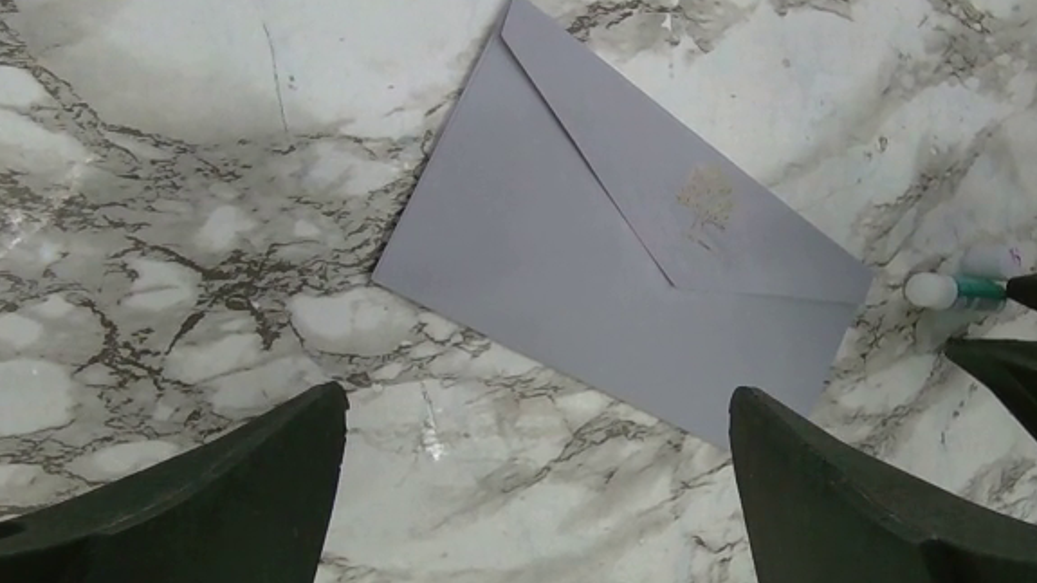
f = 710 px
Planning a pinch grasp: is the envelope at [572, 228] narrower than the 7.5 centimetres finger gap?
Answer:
no
